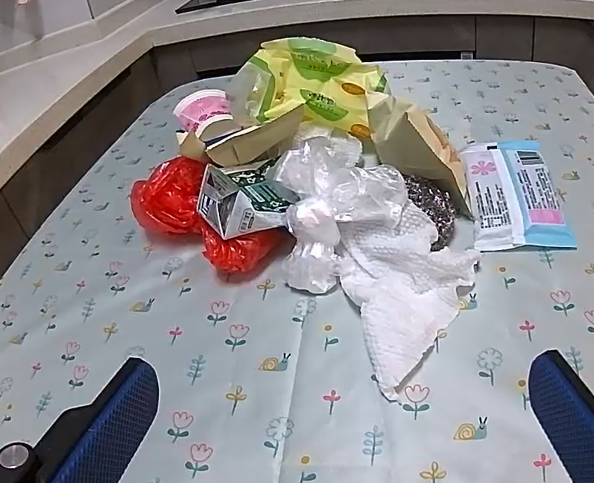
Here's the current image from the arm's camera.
Q: How much depth separates the worktop seen at column 264, row 409 from the red plastic bag seen at column 190, row 217, in m? Leave out the unit.
A: 0.11
Q: Find which of the flat pink-and-blue wipes packet seen at column 515, row 194 and the spot at pixel column 290, row 382 lies farther from the camera.
A: flat pink-and-blue wipes packet seen at column 515, row 194
Q: How far is the pink cup seen at column 205, row 109 to the yellow-green snack bag seen at column 316, row 91, in m? Leave out the unit.
A: 0.16
Q: Need the closer of the spot at pixel column 120, row 60 and the small green-and-white carton seen at column 238, row 205 to the camera.
A: small green-and-white carton seen at column 238, row 205
Q: How far are the worktop seen at column 264, row 409 and the flat pink-and-blue wipes packet seen at column 515, row 194 from each other, in m? Leave out the unit.
A: 0.26
Q: What's the depth of the spot at pixel column 313, row 447 in this frame, in m? Leave out the unit.
A: 0.25
Q: Say whether the crumpled white paper towel seen at column 405, row 305 is located less than 0.6 m from the camera that shot this. (yes/no)
A: yes
